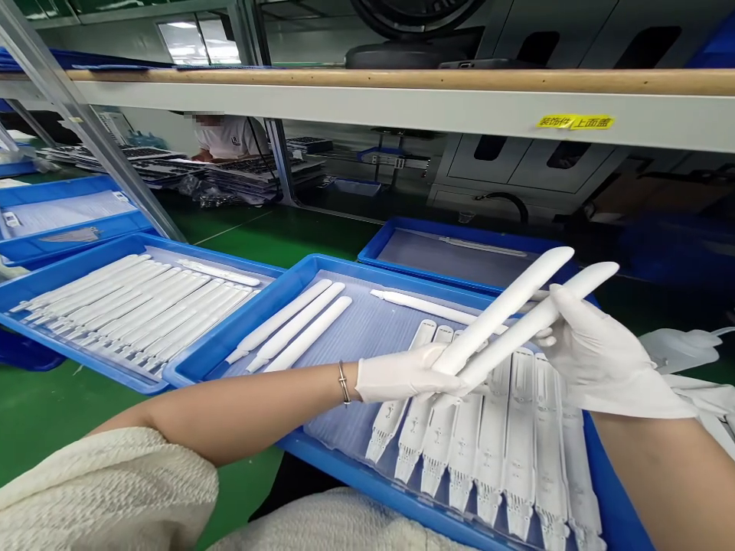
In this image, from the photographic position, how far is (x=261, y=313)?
447 mm

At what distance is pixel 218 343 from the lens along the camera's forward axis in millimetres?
368

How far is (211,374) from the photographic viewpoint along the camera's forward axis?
0.371m

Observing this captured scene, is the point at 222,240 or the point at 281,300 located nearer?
the point at 281,300

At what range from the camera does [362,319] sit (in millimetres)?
467

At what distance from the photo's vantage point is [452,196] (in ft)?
4.603

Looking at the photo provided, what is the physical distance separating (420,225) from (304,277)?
52.6 centimetres

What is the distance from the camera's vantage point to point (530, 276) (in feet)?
0.925

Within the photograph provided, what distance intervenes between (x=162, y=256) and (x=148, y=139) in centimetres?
549.5

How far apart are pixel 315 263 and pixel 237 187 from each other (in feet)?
2.790

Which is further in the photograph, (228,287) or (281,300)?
(228,287)

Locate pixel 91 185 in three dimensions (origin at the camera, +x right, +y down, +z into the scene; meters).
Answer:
(-1.124, -0.484, 0.905)

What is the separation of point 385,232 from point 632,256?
0.818 metres

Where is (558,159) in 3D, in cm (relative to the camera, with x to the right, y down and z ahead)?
(159.8, -129.4, 210.3)

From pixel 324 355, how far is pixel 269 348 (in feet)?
0.309

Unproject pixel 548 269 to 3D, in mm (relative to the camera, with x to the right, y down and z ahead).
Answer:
(198, -8, 275)

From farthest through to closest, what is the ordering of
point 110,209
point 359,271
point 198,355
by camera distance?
point 110,209, point 359,271, point 198,355

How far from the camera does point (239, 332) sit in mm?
408

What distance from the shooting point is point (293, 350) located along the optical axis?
399 mm

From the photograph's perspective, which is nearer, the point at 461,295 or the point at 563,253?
the point at 563,253

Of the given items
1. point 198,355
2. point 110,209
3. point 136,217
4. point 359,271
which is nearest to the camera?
point 198,355

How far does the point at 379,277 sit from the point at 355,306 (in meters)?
0.106

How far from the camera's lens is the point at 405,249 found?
32.83 inches
